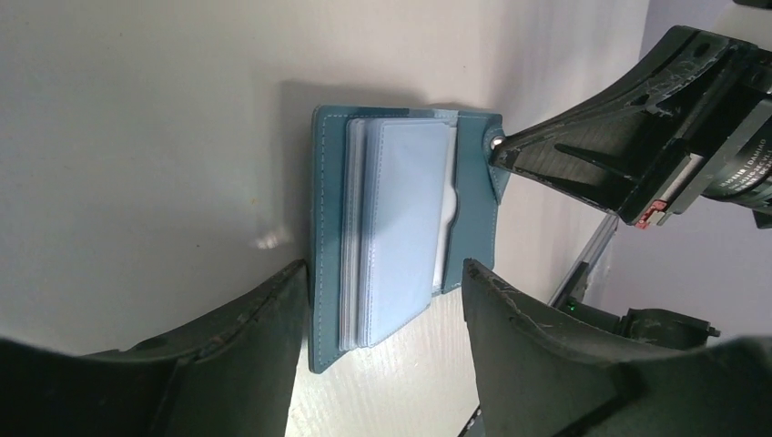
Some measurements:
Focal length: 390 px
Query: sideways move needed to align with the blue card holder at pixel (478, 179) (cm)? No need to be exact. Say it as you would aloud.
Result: right by six centimetres
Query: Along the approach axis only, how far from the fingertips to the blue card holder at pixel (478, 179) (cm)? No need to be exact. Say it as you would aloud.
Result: nine centimetres
